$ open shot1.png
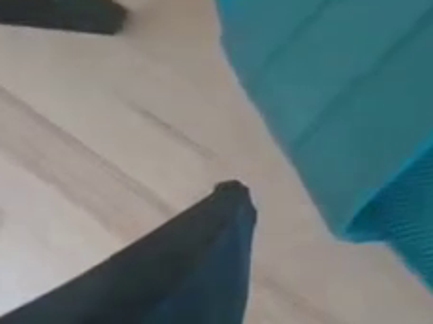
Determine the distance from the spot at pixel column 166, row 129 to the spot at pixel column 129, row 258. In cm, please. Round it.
~18 cm
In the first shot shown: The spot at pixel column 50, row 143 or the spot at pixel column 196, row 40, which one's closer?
The spot at pixel column 196, row 40
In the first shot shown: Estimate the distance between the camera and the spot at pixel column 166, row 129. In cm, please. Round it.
~26 cm
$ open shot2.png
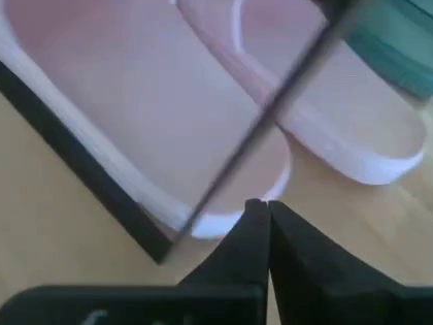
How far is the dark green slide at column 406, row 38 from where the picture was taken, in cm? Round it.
~26 cm
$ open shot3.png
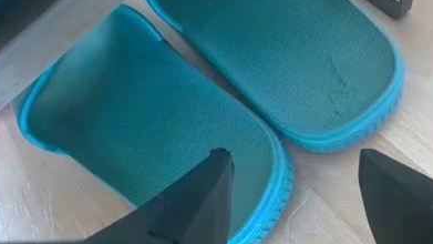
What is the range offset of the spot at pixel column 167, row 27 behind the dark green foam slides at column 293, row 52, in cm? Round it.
~8 cm
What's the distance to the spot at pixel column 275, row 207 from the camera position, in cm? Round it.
~18 cm
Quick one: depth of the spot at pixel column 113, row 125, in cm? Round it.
~24 cm
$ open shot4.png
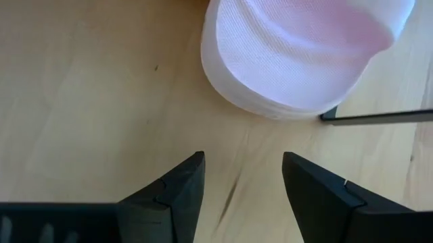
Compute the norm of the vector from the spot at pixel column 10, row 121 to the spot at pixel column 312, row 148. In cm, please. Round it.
~16 cm
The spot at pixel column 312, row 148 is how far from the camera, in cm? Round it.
~14 cm
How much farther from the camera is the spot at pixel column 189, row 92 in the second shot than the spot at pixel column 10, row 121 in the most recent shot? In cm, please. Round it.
12 cm
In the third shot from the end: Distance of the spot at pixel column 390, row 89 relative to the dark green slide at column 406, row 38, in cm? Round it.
~6 cm
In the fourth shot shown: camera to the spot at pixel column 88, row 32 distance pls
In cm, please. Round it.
~10 cm
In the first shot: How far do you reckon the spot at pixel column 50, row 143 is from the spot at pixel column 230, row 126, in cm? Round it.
~9 cm
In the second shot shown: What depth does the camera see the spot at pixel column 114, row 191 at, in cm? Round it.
~17 cm
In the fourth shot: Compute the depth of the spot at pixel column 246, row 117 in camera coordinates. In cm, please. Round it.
~13 cm
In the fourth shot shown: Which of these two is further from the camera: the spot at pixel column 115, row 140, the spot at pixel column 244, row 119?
The spot at pixel column 244, row 119
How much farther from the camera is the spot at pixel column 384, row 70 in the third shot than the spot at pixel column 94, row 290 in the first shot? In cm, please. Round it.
11 cm
